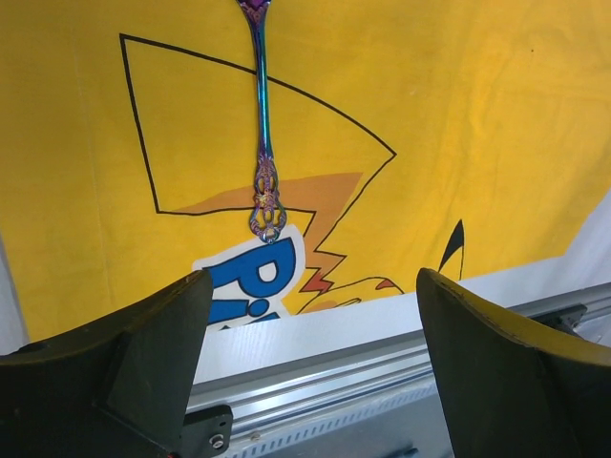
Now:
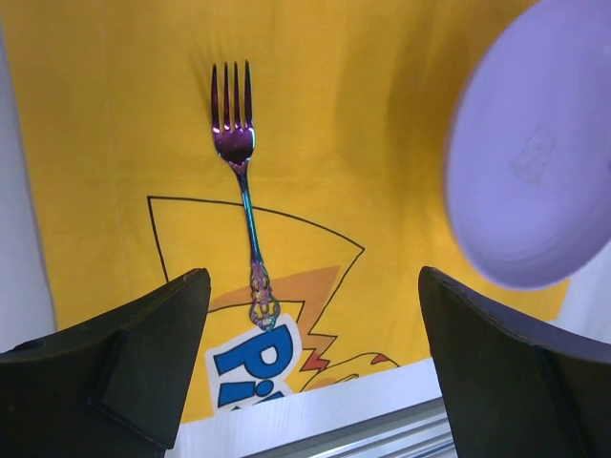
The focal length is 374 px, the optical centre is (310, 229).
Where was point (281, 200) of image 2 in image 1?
[305, 73]
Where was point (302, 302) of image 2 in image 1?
[312, 213]
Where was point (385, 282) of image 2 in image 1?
[408, 199]
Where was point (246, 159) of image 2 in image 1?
[266, 3]
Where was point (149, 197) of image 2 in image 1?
[123, 37]
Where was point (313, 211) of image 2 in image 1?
[343, 95]
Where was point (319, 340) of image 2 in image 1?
[325, 258]
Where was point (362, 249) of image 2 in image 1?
[393, 154]
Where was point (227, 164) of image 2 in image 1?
[239, 6]
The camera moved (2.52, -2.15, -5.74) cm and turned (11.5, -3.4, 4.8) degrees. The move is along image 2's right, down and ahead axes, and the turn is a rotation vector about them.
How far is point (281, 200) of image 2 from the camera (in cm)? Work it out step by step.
In image 1: (305, 73)
Lens distortion: small
Corrected for the turn = (305, 73) rotated by (-11.5, 3.4, -4.8) degrees = (318, 155)
Disparity in y = 155 − 200 = -45 px
Pixels from centre = 155 − 229 = -74 px
Depth = (focal length × move down − pixels from centre × move ahead) / disparity = (374 × (-2.15) − (-74) × (-5.74)) / (-45) = (-804.1 − 424.76) / (-45) = -1228.86 / (-45) = 27.3 cm
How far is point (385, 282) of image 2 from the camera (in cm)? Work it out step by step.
In image 1: (408, 199)
Lens distortion: small
Corrected for the turn = (408, 199) rotated by (-11.5, 3.4, -4.8) degrees = (433, 265)
Disparity in x = 433 − 385 = 48 px
Pixels from centre = 433 − 310 = 123 px
Depth = (focal length × move right − pixels from centre × move ahead) / disparity = (374 × 2.52 − 123 × (-5.74)) / 48 = (942.48 − (-706.02)) / 48 = 1648.5 / 48 = 34.3 cm
